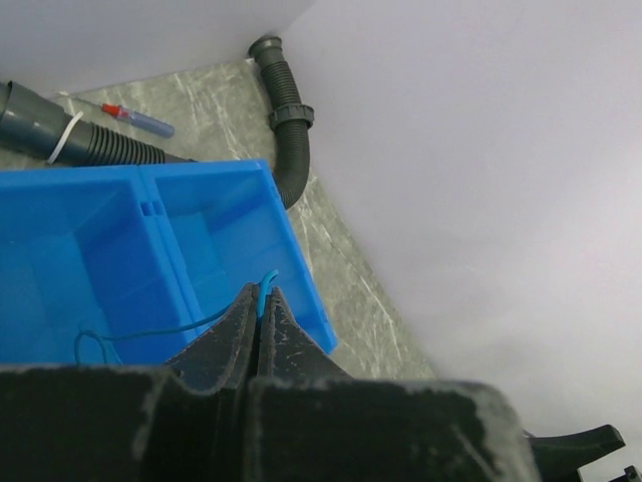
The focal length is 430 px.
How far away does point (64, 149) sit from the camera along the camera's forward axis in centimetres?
35.6

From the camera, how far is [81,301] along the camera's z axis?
36.1 centimetres

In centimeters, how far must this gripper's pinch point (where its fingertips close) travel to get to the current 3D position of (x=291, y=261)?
29.1

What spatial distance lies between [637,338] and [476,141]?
1.198ft

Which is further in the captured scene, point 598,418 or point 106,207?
point 598,418

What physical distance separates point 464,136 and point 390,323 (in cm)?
32.0

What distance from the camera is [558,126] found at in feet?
1.901

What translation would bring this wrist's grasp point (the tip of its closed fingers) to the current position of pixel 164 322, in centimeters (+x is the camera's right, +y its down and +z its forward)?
(-10.1, 4.4, 17.3)

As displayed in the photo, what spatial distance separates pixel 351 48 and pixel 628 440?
0.752 m

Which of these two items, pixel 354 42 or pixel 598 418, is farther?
pixel 598 418

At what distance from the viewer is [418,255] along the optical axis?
744mm

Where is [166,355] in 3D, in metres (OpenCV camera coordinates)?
(-0.121, 0.089, 0.327)

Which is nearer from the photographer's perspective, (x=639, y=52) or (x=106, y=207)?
(x=106, y=207)

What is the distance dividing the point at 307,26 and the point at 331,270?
371mm

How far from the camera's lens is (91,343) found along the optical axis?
0.358 metres

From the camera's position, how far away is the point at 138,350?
1.139ft

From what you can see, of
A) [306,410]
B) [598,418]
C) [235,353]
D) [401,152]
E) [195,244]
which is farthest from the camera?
[598,418]

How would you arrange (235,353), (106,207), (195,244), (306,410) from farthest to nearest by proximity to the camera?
(195,244)
(106,207)
(235,353)
(306,410)

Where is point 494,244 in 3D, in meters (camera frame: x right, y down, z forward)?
(0.261, 0.005, 0.682)

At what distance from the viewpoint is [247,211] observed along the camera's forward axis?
1.511 ft

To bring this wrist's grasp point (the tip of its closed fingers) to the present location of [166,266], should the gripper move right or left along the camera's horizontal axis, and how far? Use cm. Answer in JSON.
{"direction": "left", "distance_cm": 9.7}

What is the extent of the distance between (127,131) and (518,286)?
0.599 meters

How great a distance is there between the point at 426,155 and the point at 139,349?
49.4 cm

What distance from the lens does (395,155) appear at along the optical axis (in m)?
0.685

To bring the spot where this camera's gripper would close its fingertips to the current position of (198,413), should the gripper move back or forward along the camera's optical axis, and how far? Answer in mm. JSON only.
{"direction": "back", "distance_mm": 105}

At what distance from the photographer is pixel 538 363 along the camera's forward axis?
0.738m

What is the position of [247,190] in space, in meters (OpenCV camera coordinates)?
(-0.079, -0.054, 0.454)
